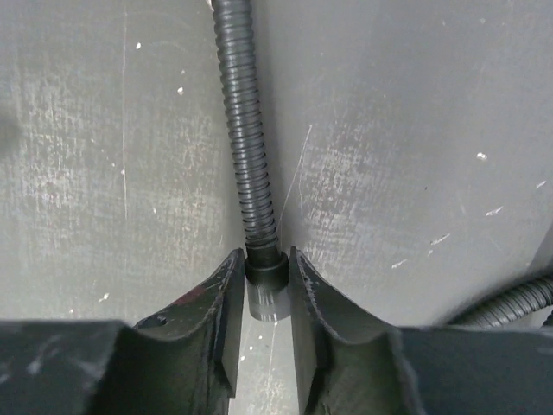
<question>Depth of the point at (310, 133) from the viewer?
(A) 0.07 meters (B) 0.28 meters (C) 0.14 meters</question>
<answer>(C) 0.14 meters</answer>
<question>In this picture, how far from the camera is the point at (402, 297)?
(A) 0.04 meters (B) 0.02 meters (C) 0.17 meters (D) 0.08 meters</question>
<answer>(C) 0.17 meters</answer>
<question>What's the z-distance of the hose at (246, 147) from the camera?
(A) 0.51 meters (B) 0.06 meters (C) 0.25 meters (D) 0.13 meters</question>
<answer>(D) 0.13 meters</answer>
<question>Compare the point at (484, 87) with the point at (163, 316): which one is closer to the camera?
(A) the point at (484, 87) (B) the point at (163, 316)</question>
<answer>(B) the point at (163, 316)</answer>
